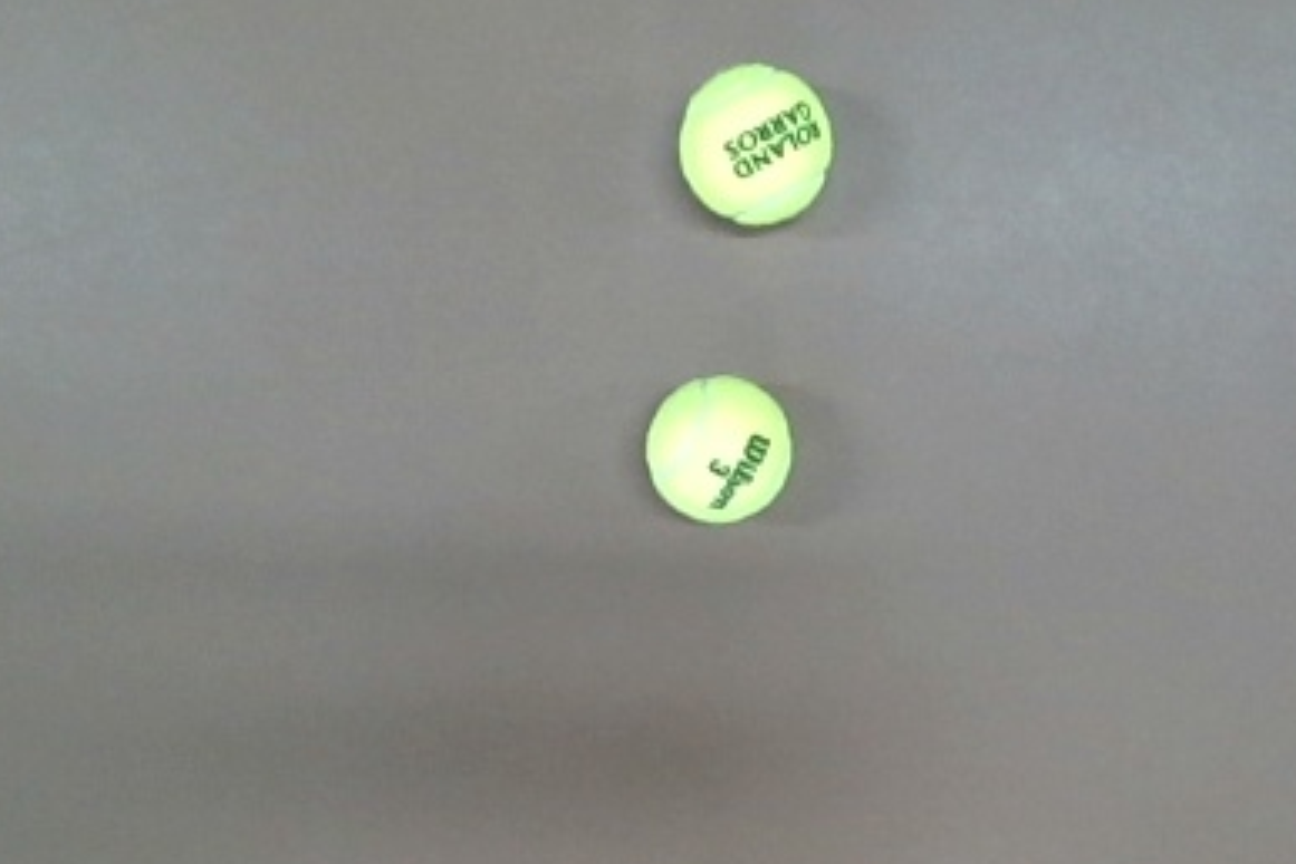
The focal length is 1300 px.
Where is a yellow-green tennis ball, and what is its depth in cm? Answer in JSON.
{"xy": [755, 142], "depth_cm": 55.4}
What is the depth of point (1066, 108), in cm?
60.3
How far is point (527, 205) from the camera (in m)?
0.622
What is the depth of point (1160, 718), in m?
0.655
